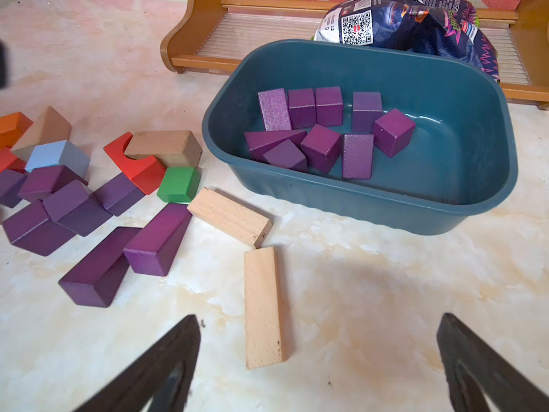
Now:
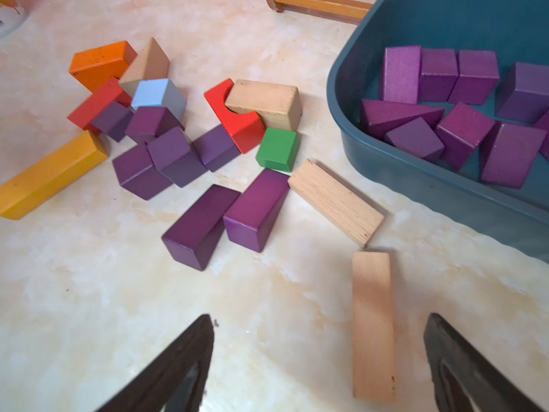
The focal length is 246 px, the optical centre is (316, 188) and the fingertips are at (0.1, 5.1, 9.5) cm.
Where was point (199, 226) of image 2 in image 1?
[99, 264]
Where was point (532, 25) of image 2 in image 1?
[357, 67]
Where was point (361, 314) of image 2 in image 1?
[251, 299]
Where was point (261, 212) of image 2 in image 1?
[161, 238]
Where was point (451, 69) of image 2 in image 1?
[310, 102]
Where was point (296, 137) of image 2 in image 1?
[194, 171]
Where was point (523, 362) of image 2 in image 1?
[381, 303]
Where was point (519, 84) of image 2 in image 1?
[356, 106]
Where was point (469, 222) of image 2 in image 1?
[334, 210]
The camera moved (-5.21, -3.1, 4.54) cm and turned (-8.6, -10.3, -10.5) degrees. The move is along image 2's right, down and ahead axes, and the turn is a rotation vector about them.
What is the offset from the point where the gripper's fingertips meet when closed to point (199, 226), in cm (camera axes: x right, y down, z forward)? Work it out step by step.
Match in image 1: (99, 264)
Lens distortion: small, but non-square pixels can throw off triangulation
Depth by eye ≈ 18.4 cm
Right of the camera ≈ -8.8 cm
Down from the camera ≈ 2.7 cm
Offset = (right, down, depth) − fingertips = (-8.8, 2.7, 18.4) − (0.1, 5.1, 9.5) = (-8.9, -2.4, 8.9) cm
Would the fingertips close on that exact spot? no
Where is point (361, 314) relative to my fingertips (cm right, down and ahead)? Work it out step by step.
Match in image 1: (251, 299)
Lens distortion: small
Without the rotation = (251, 299) rotated by (8.6, 10.3, 10.5) degrees = (284, 246)
Parallax in x = 284 − 361 = -77 px
Pixels from centre = 284 − 316 = -32 px
Depth = (focal length × move right − pixels from centre × move ahead) ÷ parallax = (246 × (-5.21) − (-32) × 4.54) ÷ (-77) = (-1281.66 − (-145.28)) ÷ (-77) = -1136.38 ÷ (-77) = 14.8 cm
Right of the camera ≈ 2.8 cm
Down from the camera ≈ 7.0 cm
Offset = (right, down, depth) − fingertips = (2.8, 7.0, 14.8) − (0.1, 5.1, 9.5) = (2.7, 1.9, 5.3) cm
Would the fingertips close on that exact spot? no
